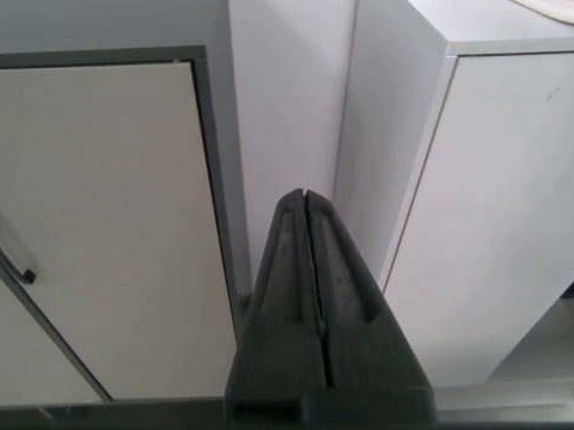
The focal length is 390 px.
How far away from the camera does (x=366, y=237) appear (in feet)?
1.53

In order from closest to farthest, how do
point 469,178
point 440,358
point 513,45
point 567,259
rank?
point 513,45, point 469,178, point 567,259, point 440,358

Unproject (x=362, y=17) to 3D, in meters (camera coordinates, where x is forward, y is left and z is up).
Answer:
(0.441, -0.085, 0.220)

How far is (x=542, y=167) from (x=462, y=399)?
575mm

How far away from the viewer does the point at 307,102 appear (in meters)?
0.55

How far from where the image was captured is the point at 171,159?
31.1 cm

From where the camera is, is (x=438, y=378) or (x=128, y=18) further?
(x=438, y=378)

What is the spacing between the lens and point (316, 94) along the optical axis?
0.54 metres

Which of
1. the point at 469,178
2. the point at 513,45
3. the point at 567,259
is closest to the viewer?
the point at 513,45

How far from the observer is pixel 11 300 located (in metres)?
0.42

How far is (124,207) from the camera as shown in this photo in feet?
1.12

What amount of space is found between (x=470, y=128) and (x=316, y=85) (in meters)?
0.27

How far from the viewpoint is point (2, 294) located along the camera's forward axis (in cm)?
41.1

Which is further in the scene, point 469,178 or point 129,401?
point 129,401

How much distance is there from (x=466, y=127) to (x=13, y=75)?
0.32 metres

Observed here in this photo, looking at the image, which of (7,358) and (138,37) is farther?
(7,358)

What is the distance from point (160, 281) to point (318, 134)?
0.31 m

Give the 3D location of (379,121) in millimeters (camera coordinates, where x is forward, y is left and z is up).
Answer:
(396, -93, 94)

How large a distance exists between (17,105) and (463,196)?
0.36 m

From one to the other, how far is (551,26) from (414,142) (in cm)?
11.4

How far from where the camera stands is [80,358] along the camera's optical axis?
518 mm

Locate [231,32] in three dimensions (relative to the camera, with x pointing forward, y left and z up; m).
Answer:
(0.475, 0.067, 0.221)

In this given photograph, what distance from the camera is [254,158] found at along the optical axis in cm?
60.5
